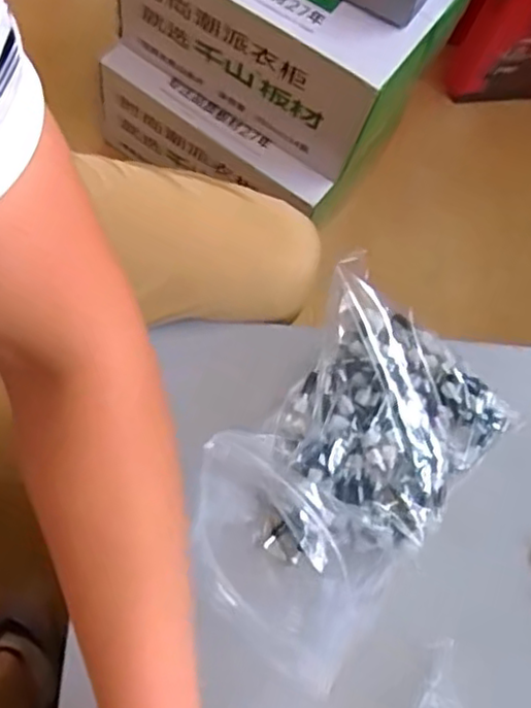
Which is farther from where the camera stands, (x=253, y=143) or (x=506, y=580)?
(x=253, y=143)

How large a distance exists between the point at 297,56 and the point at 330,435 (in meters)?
0.472

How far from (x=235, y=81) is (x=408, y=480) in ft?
1.928

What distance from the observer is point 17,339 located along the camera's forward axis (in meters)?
0.286

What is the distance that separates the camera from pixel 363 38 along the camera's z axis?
76.6 cm

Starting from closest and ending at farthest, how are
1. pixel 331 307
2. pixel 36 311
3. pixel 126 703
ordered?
pixel 36 311
pixel 126 703
pixel 331 307

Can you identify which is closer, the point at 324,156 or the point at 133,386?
the point at 133,386

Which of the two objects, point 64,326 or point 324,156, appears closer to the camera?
point 64,326

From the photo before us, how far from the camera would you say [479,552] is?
1.727 ft

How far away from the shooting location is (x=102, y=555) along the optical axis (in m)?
0.336

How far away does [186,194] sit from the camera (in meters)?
0.521

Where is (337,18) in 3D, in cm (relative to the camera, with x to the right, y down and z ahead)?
(8.2, -38.5, 77.2)

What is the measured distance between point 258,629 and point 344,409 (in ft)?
0.529

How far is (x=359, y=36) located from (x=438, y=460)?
0.497 metres

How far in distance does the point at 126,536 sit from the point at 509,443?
1.089 ft

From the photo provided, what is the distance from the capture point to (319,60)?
0.759 meters

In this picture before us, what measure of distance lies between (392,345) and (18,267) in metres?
0.343

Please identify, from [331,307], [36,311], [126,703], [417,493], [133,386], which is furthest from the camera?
[331,307]

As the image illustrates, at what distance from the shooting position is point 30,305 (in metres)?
0.269

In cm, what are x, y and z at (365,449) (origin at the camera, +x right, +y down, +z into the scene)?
(6.7, 6.4, 50.5)

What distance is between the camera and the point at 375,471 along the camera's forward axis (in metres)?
0.502

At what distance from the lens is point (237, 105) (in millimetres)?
907

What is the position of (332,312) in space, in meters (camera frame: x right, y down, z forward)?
(0.051, -0.034, 0.553)
